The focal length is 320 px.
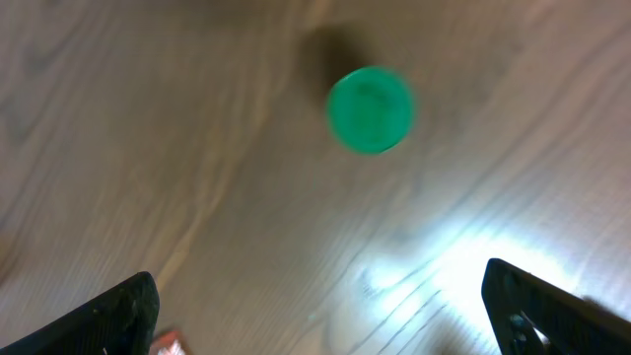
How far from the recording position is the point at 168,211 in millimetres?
378

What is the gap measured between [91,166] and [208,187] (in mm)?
150

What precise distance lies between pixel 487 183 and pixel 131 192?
398 mm

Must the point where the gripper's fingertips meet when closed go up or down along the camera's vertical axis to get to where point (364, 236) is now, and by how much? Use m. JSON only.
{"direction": "down", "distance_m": 0.031}

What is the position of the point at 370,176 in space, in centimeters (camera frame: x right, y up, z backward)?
(6.1, 0.0, -33.8)

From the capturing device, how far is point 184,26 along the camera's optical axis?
33.8cm

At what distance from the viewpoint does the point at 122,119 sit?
366 mm

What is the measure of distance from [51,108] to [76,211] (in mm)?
126

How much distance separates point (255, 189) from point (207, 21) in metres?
0.186

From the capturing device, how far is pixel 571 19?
0.288 metres

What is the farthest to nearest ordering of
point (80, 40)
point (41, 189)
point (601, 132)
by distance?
point (41, 189), point (80, 40), point (601, 132)

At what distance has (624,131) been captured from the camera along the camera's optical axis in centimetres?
29.8

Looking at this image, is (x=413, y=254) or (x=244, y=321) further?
(x=244, y=321)

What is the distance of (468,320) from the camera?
1.144 feet

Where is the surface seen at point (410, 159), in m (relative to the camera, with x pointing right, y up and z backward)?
(0.101, 0.017, -0.330)

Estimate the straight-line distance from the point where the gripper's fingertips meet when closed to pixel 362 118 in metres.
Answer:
0.171

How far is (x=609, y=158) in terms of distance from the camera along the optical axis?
304 millimetres

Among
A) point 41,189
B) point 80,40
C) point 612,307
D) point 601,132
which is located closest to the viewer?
point 601,132

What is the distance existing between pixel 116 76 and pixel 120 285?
356 mm

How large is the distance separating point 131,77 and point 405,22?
299mm

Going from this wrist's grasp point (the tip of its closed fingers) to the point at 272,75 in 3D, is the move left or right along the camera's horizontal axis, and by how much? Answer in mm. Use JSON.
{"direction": "left", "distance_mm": 42}

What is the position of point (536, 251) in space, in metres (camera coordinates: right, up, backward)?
(0.231, -0.078, -0.327)

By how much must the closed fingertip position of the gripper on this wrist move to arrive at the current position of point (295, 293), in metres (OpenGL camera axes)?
(-0.020, -0.102, -0.278)

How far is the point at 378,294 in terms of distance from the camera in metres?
0.359

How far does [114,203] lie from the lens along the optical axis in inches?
15.19

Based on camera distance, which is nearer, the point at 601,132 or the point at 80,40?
the point at 601,132

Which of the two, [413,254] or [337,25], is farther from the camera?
[413,254]
